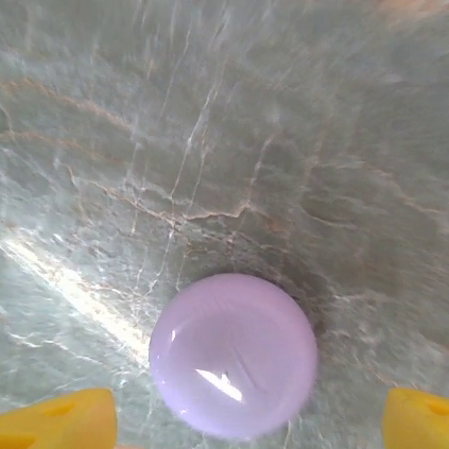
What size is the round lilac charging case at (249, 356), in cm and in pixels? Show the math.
Physical span ≈ 4.8 cm
Edge pixels: (149, 356), (316, 356)
Span in pixels = 316 − 149 = 167 px
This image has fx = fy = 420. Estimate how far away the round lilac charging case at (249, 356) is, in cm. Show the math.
Depth = focal length × physical span / span in pixels = 420 × 4.8 / 167 = 12.1 cm
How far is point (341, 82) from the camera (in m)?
0.12
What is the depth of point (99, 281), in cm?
13.5
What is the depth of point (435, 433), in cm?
6.9
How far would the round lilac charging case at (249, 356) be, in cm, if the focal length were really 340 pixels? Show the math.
Depth = focal length × physical span / span in pixels = 340 × 4.8 / 167 = 9.8 cm
